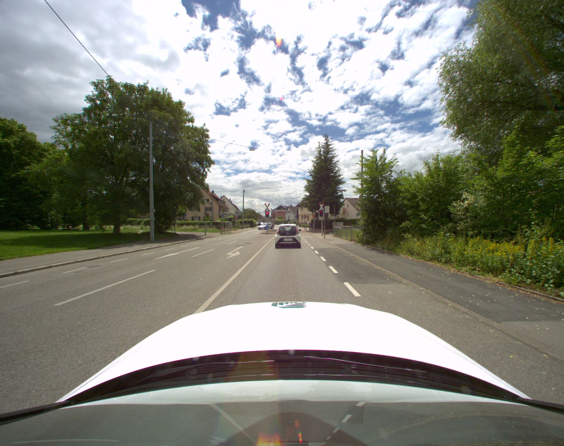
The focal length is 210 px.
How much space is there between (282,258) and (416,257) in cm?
520

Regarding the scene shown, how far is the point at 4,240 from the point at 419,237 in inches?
1026

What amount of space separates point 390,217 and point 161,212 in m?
19.3

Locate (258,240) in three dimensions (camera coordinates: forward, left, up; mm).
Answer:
(18184, 2343, -1631)

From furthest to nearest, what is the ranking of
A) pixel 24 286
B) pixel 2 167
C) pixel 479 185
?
pixel 2 167
pixel 479 185
pixel 24 286

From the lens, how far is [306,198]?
4060 centimetres

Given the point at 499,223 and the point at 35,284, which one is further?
the point at 499,223

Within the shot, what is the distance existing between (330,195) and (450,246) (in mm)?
32926

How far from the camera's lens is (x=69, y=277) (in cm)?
652

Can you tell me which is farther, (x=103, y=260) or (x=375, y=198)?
(x=375, y=198)

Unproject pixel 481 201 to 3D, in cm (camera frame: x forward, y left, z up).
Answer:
(663, -614, 64)

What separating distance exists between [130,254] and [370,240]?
44.3ft

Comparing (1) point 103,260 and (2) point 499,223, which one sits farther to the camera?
(1) point 103,260

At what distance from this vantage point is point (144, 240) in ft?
61.3

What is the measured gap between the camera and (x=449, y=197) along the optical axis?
8207 mm

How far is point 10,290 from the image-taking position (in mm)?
5160

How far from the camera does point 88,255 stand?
10.4 meters

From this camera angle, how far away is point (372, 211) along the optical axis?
13127mm

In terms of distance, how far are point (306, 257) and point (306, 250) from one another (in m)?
2.40

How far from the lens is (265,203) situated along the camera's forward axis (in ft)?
100

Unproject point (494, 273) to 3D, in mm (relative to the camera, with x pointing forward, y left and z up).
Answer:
(5194, -5125, -1263)

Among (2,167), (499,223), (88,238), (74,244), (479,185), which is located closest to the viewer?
(499,223)

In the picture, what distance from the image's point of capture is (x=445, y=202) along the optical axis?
8.29 m
